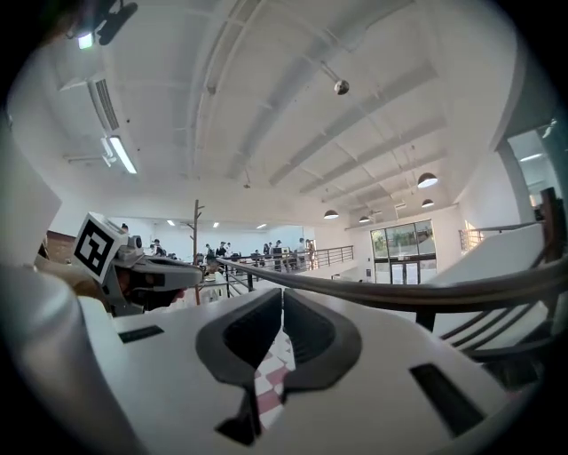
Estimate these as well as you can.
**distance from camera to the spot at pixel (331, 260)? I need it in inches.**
The spot at pixel (331, 260) sits about 233.6 in away.

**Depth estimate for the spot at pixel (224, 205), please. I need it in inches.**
Around 163.4 in.

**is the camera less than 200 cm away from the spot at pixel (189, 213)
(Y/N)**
N.

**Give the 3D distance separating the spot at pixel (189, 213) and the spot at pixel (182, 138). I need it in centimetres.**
It comes to 214.7 cm.

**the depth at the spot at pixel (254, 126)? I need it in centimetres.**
The spot at pixel (254, 126) sits about 247.5 cm away.

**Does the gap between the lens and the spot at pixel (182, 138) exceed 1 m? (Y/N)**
Y.

